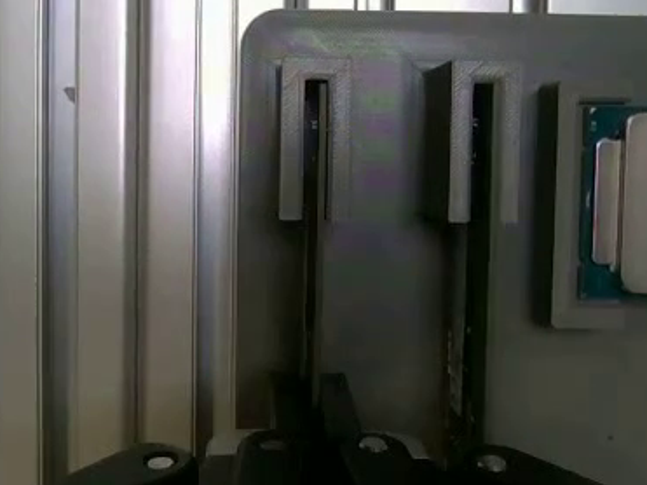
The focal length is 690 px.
In this image, the depth of the ram near column 311, row 250 is roughly 17 cm.
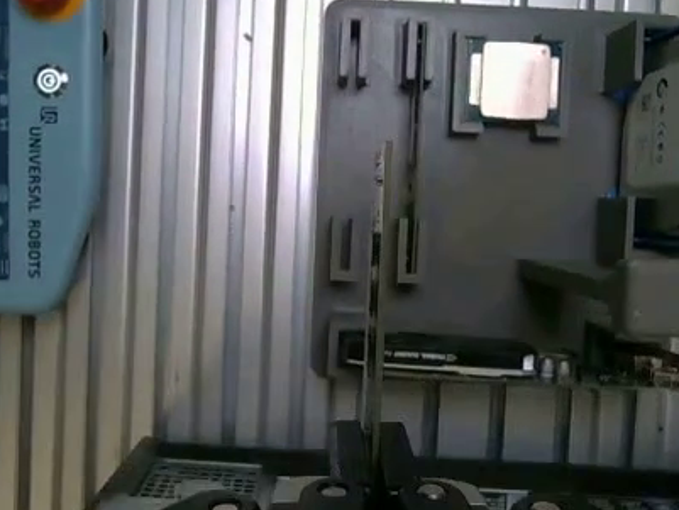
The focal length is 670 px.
In this image, the depth of the spot at pixel column 598, row 0 is roughly 39 cm.
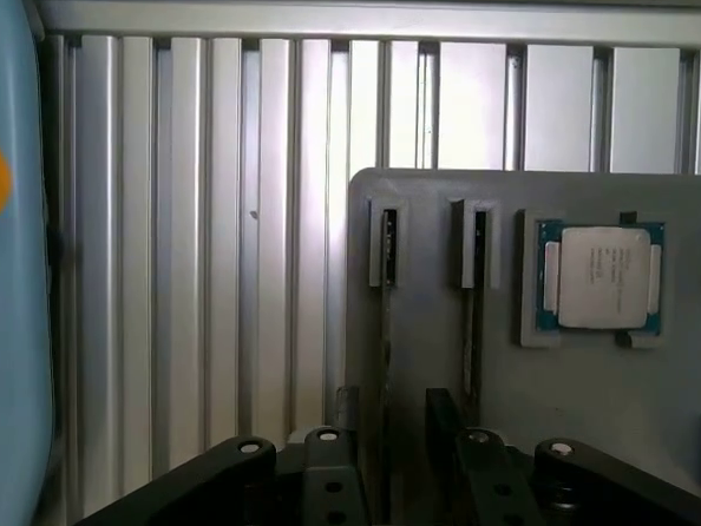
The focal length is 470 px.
In this image, the depth of the spot at pixel column 538, row 307 is roughly 19 cm.
